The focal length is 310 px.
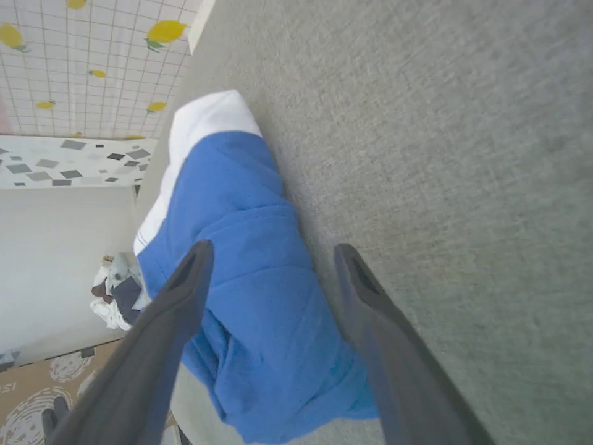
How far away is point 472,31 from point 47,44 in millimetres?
956

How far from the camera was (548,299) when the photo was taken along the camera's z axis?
94 millimetres

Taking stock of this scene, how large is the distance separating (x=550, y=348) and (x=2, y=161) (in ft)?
4.550

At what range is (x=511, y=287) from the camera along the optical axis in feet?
0.331

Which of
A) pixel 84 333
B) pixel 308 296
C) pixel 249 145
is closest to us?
pixel 308 296

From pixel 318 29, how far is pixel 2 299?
5.728ft

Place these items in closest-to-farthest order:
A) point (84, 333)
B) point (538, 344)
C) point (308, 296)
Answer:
point (538, 344)
point (308, 296)
point (84, 333)

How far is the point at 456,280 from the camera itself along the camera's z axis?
113 mm

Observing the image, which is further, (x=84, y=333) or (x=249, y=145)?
(x=84, y=333)

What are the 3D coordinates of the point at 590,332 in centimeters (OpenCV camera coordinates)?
(7.9, 3.0, 8.8)

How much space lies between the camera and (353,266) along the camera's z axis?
9.7 cm

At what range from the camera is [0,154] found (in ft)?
3.024

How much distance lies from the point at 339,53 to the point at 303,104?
0.099ft

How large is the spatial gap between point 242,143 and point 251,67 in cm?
6.7

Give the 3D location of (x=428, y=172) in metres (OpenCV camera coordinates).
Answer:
(0.048, -0.018, 0.116)

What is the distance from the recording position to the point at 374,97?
0.130 m

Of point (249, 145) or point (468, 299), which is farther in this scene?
point (249, 145)

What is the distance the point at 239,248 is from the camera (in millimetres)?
142

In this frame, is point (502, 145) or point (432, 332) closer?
point (502, 145)

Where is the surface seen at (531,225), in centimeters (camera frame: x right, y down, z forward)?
(6.8, 0.1, 9.5)

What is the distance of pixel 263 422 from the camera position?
13.6cm

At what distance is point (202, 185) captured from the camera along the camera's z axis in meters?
0.158
